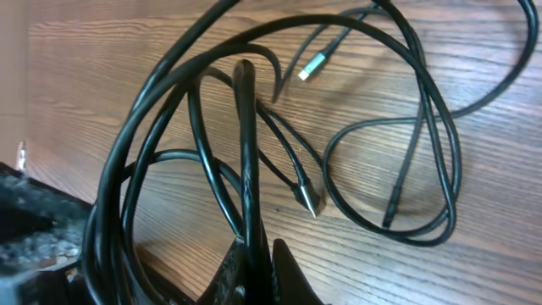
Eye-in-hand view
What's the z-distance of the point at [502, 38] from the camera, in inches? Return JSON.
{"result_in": 7.3}
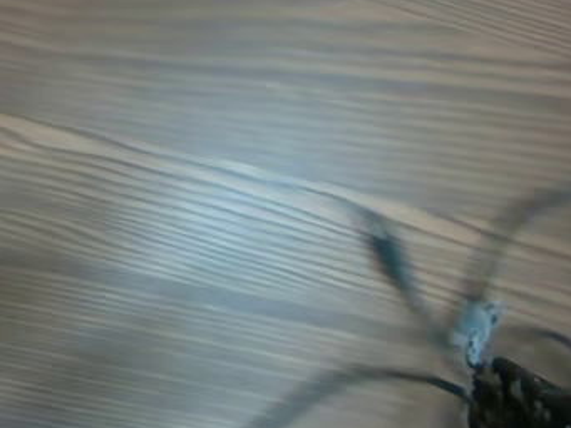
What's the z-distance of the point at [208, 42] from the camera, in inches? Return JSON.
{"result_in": 12.4}
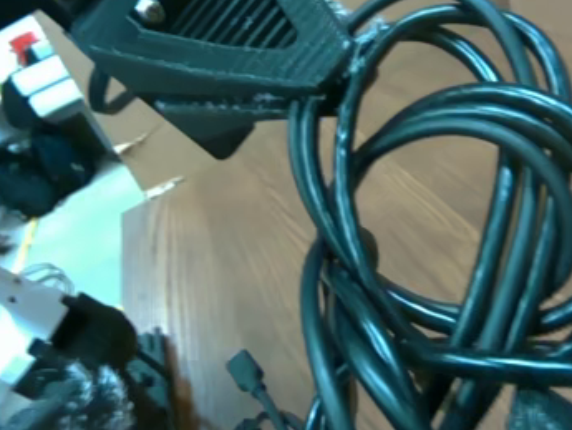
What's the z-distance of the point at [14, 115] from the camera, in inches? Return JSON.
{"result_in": 57.7}
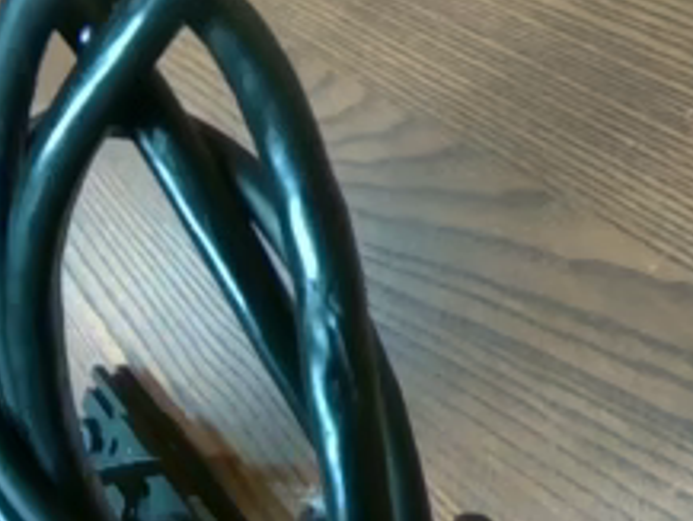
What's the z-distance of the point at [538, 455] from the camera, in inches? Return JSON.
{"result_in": 14.2}
